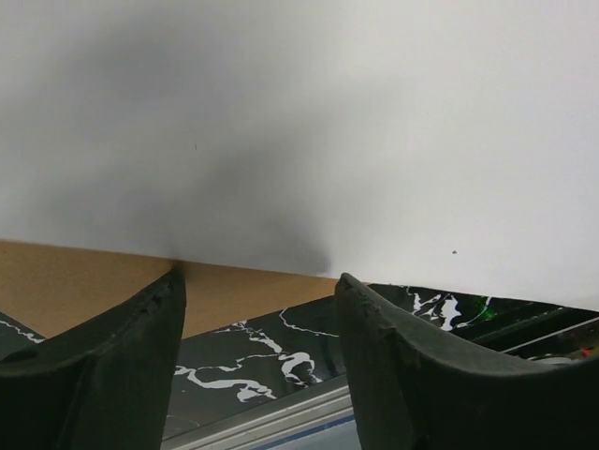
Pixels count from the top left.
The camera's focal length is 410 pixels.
**the depth at the point at column 121, row 324?**
Approximately 0.09 metres.

**Find the depth of the point at column 121, row 291.**
Approximately 0.15 metres.

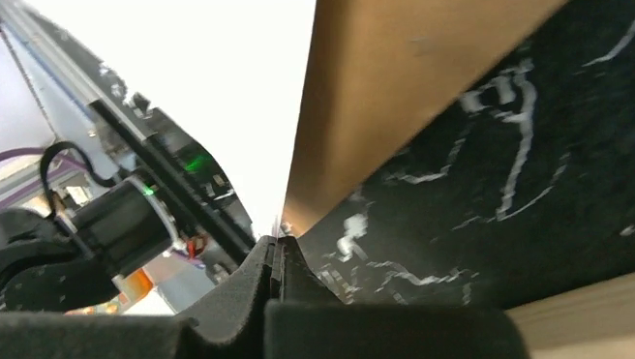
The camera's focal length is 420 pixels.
**the depth at the point at column 31, row 92?**
Approximately 0.53 metres.

**Find the depth of the point at column 516, row 14.**
Approximately 0.08 metres.

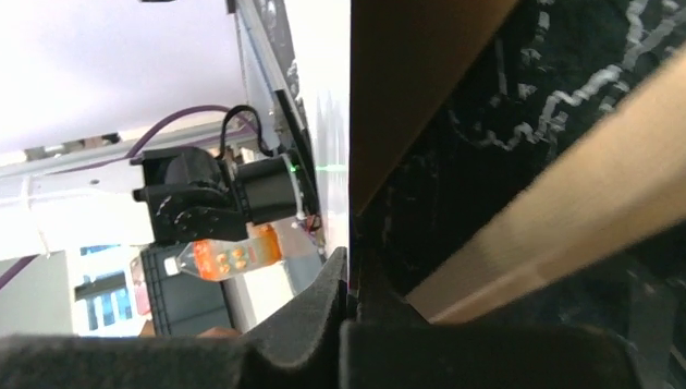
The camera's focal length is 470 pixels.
**the depth at the point at column 633, row 271?**
Approximately 0.11 metres.

**Find the depth of the point at column 303, row 312.**
Approximately 0.09 metres.

